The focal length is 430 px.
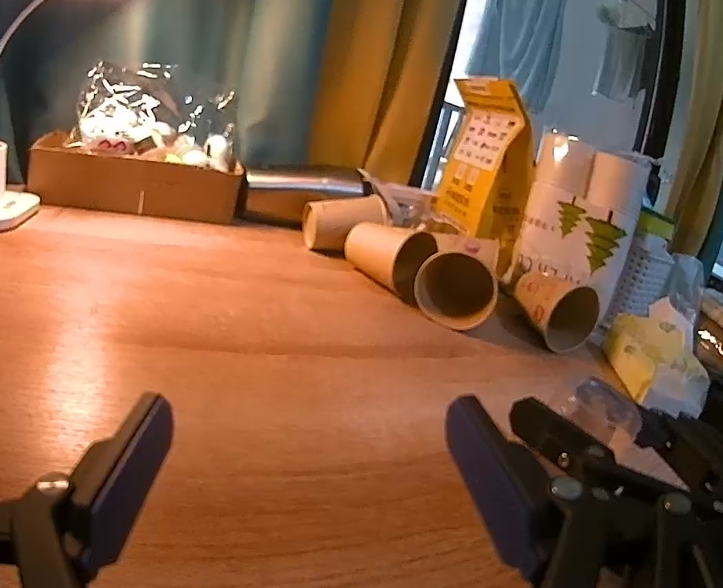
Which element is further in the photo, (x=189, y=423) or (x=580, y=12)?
(x=580, y=12)

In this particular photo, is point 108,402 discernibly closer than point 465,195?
Yes

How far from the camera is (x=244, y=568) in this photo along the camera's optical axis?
0.421 ft

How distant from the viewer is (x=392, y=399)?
26.0 cm

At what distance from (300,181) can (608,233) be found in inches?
14.82

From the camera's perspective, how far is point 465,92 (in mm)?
548

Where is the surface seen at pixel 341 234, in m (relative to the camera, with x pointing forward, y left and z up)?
(0.464, 0.022, 0.065)

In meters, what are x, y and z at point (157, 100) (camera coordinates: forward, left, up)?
(0.443, 0.247, 0.243)

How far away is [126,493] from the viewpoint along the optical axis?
2.93 inches

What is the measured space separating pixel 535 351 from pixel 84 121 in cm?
53.1

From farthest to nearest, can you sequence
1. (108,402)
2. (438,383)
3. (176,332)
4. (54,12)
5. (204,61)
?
(204,61), (54,12), (438,383), (176,332), (108,402)

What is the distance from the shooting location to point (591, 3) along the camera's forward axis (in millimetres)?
1453

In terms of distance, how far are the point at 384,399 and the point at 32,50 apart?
55.9 centimetres

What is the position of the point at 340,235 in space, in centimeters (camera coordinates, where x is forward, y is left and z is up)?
(46.4, 2.2, 6.5)

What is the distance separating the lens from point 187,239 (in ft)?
1.331

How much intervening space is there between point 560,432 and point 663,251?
0.439 meters

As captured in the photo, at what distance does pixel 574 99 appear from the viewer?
1.726m

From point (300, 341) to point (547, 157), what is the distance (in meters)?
0.375

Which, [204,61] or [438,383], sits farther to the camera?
[204,61]

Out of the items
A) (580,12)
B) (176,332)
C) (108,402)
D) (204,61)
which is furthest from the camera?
(580,12)

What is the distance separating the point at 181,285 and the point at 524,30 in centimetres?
168.9

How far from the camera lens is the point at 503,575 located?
15.3 centimetres

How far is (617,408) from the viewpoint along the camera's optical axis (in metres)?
0.187
